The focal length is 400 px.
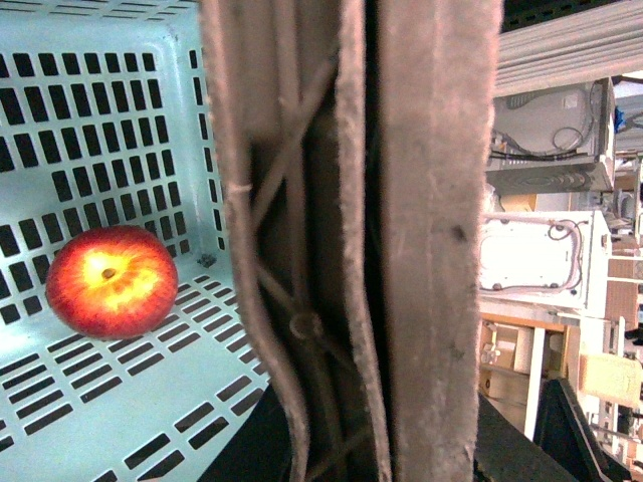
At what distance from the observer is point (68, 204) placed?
275 millimetres

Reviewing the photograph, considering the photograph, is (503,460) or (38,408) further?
(38,408)

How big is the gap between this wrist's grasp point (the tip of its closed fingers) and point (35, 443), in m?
0.217

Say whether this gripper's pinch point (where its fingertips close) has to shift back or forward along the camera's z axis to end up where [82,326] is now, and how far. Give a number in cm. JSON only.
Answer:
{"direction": "forward", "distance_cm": 12.5}

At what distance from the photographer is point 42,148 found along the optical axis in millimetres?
256

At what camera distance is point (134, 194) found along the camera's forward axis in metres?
0.304

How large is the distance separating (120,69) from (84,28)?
0.030 m

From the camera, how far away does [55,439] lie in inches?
8.53

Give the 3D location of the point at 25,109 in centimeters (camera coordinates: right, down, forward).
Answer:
(-18.2, -8.3, 24.5)

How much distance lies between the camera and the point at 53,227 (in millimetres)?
273

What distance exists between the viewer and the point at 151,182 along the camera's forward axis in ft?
1.018

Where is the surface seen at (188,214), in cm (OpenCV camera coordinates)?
(-11.3, -2.6, 34.2)

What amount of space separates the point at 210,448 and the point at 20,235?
0.613ft

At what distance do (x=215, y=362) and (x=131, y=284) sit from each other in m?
0.077

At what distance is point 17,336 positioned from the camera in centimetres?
27.2

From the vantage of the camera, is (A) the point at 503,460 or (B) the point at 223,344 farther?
(B) the point at 223,344

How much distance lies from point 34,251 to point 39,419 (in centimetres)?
10.9

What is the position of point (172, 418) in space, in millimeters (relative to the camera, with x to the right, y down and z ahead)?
(-86, 99, 229)

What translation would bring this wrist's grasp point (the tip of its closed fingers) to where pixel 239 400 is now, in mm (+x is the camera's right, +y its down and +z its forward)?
(-59, 75, 146)

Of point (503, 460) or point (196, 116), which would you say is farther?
point (196, 116)

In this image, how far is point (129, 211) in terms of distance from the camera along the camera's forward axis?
0.998 ft

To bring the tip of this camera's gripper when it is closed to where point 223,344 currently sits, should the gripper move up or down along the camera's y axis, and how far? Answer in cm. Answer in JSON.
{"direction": "down", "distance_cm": 5.0}

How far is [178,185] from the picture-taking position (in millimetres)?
328

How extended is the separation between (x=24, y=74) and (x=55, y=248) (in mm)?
111

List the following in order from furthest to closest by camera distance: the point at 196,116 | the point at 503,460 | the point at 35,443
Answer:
the point at 196,116
the point at 35,443
the point at 503,460

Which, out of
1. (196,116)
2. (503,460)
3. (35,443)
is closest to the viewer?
(503,460)
